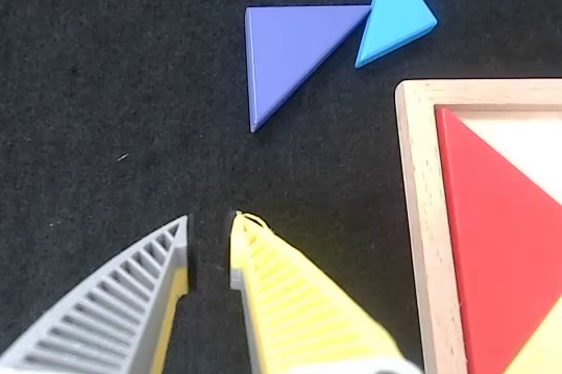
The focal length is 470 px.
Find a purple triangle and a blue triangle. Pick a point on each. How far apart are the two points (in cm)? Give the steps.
Purple triangle: at (291, 51), depth: about 17.3 cm
Blue triangle: at (397, 7), depth: about 17.8 cm
Gap in the image plane: about 4.4 cm
Depth gap = 17.8 - 17.3 = 0.5 cm
Total distance = sqrt(gap in the image plane^2 + depth gap^2) = sqrt(4.4^2 + 0.5^2) = 4.4 cm
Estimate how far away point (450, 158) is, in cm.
16.5
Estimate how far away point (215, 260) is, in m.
0.164
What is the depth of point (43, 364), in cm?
7.8
